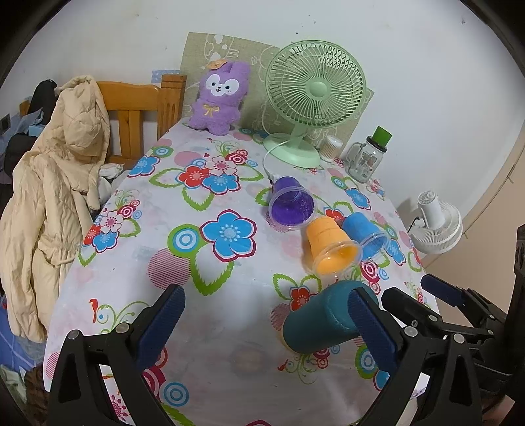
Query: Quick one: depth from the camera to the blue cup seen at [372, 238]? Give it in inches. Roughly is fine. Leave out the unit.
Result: 12
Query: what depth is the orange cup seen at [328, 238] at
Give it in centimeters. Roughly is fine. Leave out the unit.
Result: 27
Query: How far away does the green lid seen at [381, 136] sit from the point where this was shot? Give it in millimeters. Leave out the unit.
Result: 475
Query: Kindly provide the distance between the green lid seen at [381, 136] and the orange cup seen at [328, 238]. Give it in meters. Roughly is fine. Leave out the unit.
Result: 0.43
